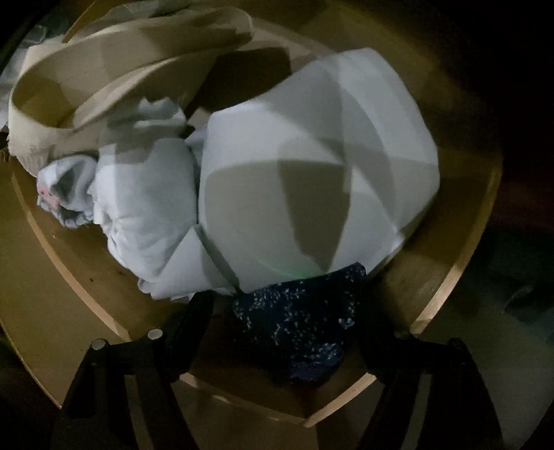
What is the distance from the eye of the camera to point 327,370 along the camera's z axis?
10.5 centimetres

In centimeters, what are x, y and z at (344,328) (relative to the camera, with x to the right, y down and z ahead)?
(3.1, 4.3, 8.8)

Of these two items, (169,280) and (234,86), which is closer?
(169,280)

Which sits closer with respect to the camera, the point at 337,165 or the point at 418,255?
the point at 337,165

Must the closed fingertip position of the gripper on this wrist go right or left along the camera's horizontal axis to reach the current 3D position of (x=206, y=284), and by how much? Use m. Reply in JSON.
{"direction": "left", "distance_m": 0.033}

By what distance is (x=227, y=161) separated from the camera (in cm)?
7.4

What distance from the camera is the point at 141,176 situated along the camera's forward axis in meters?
0.075

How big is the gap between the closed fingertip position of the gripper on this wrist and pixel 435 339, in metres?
0.189

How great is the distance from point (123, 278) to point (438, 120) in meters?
0.260

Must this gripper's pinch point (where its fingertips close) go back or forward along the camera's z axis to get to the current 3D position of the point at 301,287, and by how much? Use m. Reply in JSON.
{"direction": "back", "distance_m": 0.038}

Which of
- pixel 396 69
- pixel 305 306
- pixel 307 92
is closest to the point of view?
pixel 307 92

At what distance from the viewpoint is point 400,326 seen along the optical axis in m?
0.084

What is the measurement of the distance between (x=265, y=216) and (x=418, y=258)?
8.8 centimetres

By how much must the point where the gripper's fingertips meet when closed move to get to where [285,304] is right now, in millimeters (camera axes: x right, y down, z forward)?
(3, -7, -41)

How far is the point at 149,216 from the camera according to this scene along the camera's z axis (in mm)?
80

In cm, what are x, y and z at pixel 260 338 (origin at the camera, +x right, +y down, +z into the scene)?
(-0.7, 4.8, 9.1)

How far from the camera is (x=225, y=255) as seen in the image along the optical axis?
0.289 ft

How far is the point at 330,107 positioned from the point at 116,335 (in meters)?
0.148

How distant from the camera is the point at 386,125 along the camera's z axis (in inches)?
2.98

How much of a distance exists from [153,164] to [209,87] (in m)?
0.090

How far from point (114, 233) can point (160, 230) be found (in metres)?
0.033

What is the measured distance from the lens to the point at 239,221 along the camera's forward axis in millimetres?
81

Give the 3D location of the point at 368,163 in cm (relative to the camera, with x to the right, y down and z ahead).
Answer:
(3.7, -2.9, 7.8)

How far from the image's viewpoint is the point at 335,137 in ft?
0.233

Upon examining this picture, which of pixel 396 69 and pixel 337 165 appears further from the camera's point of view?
pixel 396 69

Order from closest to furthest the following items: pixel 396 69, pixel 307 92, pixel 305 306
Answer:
pixel 307 92, pixel 305 306, pixel 396 69

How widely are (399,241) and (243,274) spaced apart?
0.083 m
